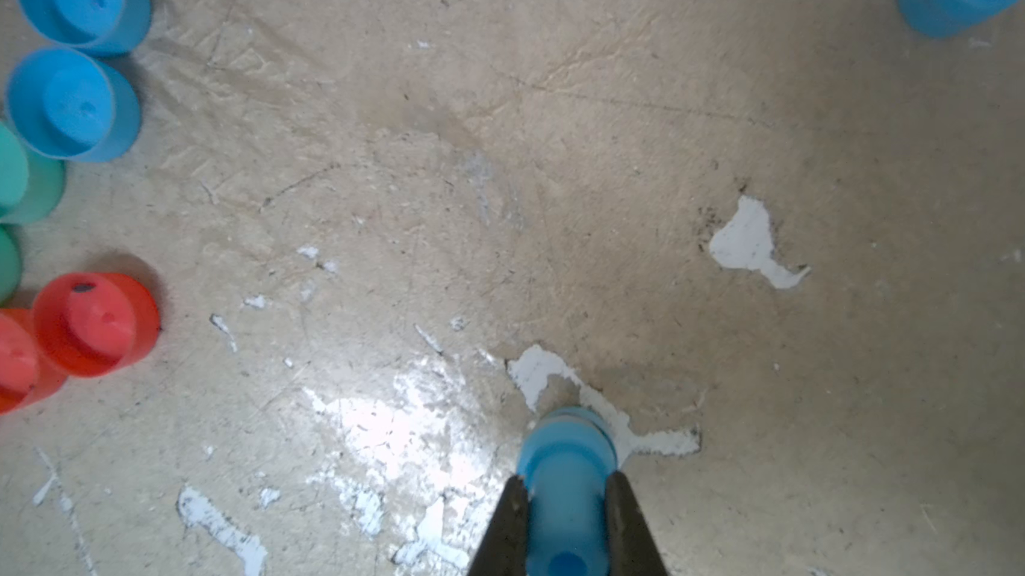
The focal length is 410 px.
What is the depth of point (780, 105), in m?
0.120
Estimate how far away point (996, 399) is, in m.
0.129
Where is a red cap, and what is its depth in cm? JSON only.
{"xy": [95, 311], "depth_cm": 11.2}
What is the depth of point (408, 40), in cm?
11.4
